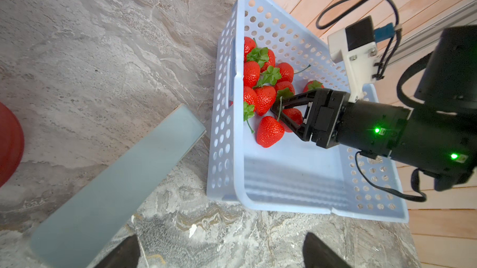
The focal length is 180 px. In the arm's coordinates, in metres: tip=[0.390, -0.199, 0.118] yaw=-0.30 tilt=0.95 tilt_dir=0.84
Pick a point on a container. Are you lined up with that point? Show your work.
Container: at (293, 176)
Where the gripper would land if lowered straight down: (169, 228)
Error right in the image ≈ 0.195 m
Error up in the image ≈ 0.063 m
Image right, in the arm's axes = (cos(yaw), sin(yaw)) = (cos(-0.30), sin(-0.30)) = (0.955, -0.296)
Image up, in the arm's axes = (-sin(yaw), cos(yaw)) = (0.296, 0.955)
Move = error right * image right + error up * image up = 0.195 * (0.955, -0.296) + 0.063 * (0.296, 0.955) = (0.205, 0.002) m
Goal = tip + move = (0.390, -0.199) + (0.205, 0.002) = (0.595, -0.197) m
Distance to move = sqrt(0.205^2 + 0.002^2) = 0.205 m
Lined up (within 0.02 m)? 0.205 >= 0.02, so no
